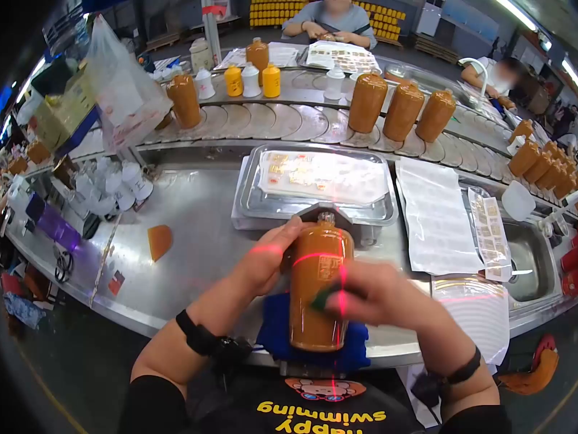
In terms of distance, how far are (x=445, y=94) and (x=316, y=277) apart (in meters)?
0.61

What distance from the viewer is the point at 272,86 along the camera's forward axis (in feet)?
1.98

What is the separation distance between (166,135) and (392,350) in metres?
0.77

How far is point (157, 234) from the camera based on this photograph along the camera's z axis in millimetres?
420

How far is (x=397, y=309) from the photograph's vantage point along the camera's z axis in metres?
0.19

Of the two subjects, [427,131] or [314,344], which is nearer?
[314,344]

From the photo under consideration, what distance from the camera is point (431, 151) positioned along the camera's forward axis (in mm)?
542

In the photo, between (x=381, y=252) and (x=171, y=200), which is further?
(x=171, y=200)

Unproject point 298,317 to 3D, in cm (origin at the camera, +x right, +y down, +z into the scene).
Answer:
(1.0, 12.8, 26.5)

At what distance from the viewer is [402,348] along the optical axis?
0.30 meters

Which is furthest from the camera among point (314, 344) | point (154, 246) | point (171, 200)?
point (171, 200)

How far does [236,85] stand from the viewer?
60.7 cm

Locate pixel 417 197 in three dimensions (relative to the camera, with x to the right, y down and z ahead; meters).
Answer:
(0.307, -0.049, 0.471)

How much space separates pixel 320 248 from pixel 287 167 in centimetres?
22.7

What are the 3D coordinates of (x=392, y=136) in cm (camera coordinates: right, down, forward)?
(28.7, -23.3, 55.4)

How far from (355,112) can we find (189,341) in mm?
604

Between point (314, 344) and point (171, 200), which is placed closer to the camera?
point (314, 344)

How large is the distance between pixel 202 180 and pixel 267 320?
1.224 ft

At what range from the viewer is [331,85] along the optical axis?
60.6 centimetres

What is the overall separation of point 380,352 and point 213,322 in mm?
275

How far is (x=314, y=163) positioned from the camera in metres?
0.46

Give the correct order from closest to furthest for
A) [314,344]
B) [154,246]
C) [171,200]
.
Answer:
1. [314,344]
2. [154,246]
3. [171,200]

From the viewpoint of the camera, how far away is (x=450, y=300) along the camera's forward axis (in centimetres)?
34.4
